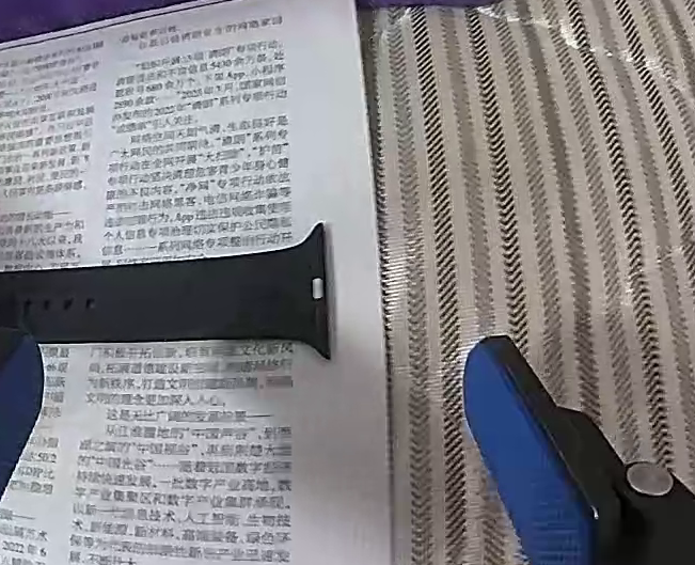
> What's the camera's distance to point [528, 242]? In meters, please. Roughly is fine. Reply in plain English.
From where the picture was taken, point [528, 242] is about 0.15 m away.
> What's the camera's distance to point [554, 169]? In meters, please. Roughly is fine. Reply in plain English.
From where the picture was taken, point [554, 169] is about 0.16 m away.
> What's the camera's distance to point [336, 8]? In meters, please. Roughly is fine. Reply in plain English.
From where the picture was taken, point [336, 8] is about 0.17 m away.
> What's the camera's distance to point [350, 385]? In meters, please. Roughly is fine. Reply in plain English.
From where the picture was taken, point [350, 385] is about 0.15 m away.
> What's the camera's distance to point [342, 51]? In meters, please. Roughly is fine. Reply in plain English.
From where the picture was taken, point [342, 51] is about 0.17 m away.
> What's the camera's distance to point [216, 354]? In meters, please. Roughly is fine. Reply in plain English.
From where the picture was taken, point [216, 354] is about 0.15 m away.
